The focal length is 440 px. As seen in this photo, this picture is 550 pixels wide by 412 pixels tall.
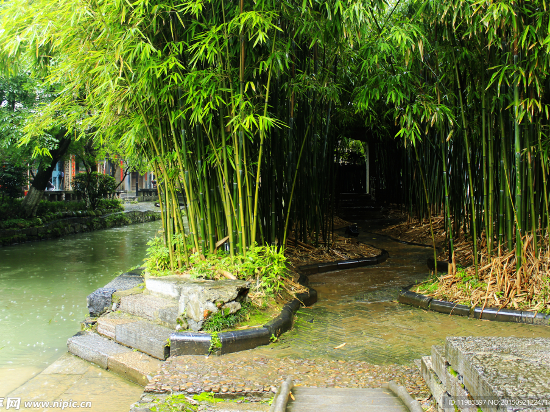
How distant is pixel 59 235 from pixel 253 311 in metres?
9.27

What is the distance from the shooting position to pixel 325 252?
588 centimetres

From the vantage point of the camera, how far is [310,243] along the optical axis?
19.6 feet

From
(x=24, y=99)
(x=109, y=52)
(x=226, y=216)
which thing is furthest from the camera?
(x=24, y=99)

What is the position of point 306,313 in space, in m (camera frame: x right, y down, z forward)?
(0.26, 0.91, 3.76)

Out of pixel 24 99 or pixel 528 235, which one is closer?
pixel 528 235

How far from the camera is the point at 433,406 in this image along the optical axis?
209 cm

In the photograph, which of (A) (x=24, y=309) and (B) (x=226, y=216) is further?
(A) (x=24, y=309)

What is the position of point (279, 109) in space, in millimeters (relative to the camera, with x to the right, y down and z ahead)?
(41, -934, 4314)

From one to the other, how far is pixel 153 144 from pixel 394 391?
259 centimetres

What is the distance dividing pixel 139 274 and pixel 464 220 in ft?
13.4

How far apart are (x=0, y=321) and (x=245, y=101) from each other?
331 cm

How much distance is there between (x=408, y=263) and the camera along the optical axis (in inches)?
237

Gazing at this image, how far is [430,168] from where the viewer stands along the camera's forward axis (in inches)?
282

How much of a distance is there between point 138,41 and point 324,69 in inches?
89.8

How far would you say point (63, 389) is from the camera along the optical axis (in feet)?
9.45

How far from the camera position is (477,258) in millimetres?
4325

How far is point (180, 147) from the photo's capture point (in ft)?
12.2

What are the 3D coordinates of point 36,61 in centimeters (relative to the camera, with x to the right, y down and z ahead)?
(-225, -136, 418)

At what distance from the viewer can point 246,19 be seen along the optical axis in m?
3.05

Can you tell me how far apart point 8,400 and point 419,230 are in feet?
23.4

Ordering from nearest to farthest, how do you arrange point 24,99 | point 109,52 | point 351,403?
1. point 351,403
2. point 109,52
3. point 24,99

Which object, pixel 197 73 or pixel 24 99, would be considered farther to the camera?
pixel 24 99
